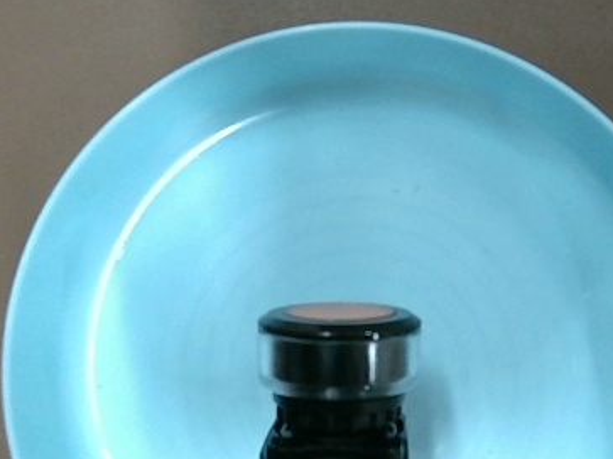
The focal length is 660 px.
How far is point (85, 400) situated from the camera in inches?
7.28

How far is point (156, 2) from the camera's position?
0.196 meters

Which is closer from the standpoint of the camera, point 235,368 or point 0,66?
point 235,368

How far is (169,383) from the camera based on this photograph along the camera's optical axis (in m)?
0.184

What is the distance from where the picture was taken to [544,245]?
0.555ft

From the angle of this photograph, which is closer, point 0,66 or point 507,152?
point 507,152

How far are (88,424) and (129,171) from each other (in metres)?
0.071

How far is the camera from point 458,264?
0.567 ft

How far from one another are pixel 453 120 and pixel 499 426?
3.28 inches

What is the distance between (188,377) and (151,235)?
40mm

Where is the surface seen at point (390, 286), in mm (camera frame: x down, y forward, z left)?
(15, 175, -23)

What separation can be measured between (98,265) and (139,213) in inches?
0.71

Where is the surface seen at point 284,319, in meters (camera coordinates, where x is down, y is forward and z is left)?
(0.018, 0.132, 0.004)

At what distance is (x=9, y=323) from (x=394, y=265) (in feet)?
0.335

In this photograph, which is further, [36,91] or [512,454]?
[36,91]

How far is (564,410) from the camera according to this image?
0.167 m

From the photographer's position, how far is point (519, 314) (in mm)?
170

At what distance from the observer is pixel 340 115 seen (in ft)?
0.581

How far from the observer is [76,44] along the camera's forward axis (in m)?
0.200

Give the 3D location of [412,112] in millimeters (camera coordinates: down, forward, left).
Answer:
(-31, 174, -28)
